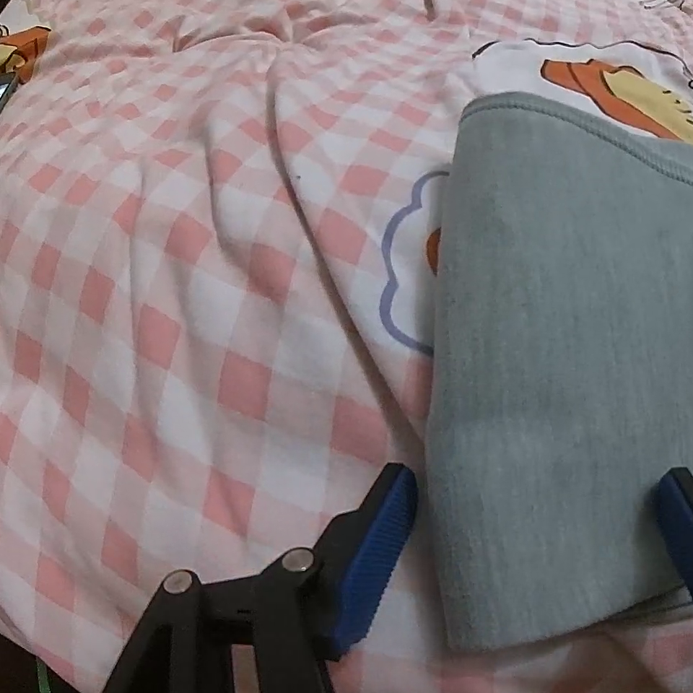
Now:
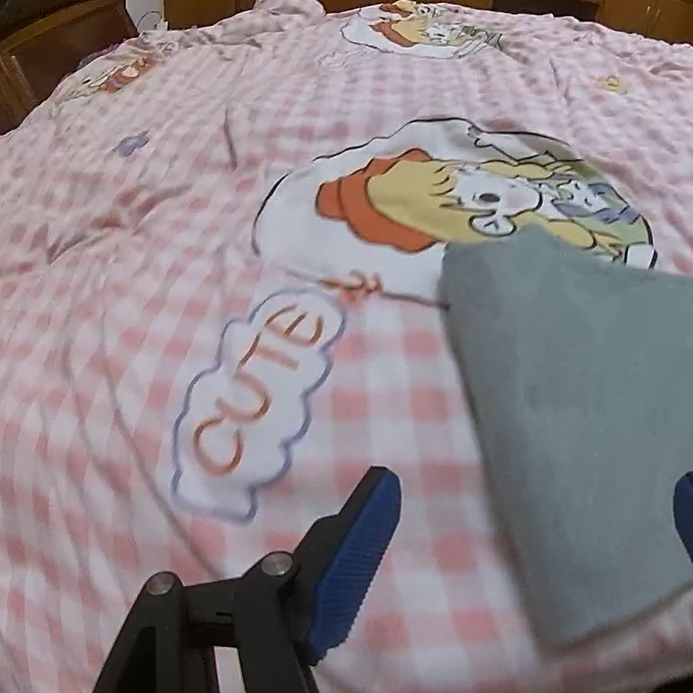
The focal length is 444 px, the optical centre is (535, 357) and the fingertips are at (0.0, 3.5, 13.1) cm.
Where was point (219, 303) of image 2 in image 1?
[445, 117]
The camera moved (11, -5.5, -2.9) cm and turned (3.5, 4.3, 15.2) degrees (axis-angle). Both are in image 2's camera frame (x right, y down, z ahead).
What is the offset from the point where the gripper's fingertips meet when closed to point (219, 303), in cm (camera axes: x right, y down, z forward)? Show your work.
Same point in image 1: (445, 117)
Lens distortion: too large to triangulate
Estimated depth ≈ 22.3 cm
Right of the camera ≈ -19.5 cm
Down from the camera ≈ -3.3 cm
From the fingertips = (right, down, depth) − fingertips = (-19.5, -3.3, 22.3) − (0.0, 3.5, 13.1) = (-19.5, -6.8, 9.2) cm
Between the fingers? no
